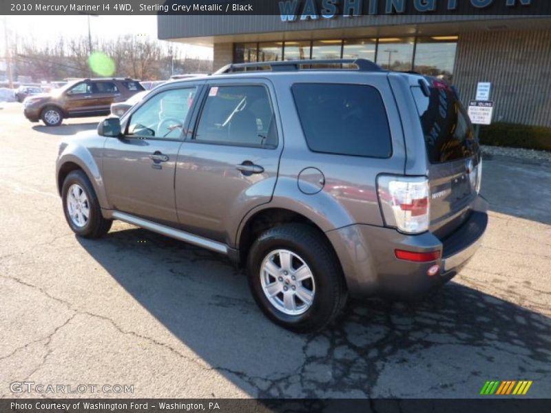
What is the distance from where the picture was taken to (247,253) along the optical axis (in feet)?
11.5

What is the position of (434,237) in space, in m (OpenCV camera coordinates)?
(1.01, 0.20, 2.67)

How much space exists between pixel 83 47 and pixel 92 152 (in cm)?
7544

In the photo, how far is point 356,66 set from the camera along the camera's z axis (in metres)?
3.16

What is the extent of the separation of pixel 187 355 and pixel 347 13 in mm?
12503

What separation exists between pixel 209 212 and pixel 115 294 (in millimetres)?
1090

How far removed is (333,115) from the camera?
2.94 meters

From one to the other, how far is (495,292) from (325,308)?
194 cm

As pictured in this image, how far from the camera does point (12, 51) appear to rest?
226 ft

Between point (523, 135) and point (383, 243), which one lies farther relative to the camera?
point (523, 135)

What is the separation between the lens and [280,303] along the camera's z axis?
322 centimetres

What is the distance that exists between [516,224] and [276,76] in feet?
14.7

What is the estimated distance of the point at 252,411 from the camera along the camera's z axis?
2.36m

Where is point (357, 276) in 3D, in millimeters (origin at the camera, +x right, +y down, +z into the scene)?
(544, 462, 2768)

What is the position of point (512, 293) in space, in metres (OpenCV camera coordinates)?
(2.19, 0.80, 3.87)

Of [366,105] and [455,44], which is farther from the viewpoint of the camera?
[455,44]

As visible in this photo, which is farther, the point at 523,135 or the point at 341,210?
the point at 523,135

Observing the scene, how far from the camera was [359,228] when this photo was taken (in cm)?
272

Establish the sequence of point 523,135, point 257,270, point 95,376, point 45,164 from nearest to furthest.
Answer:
point 95,376 → point 257,270 → point 45,164 → point 523,135

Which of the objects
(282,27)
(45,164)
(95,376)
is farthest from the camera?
(282,27)

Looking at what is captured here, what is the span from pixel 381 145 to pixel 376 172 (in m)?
0.19

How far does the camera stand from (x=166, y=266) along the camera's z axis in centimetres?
422

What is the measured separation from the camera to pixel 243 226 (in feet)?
10.8
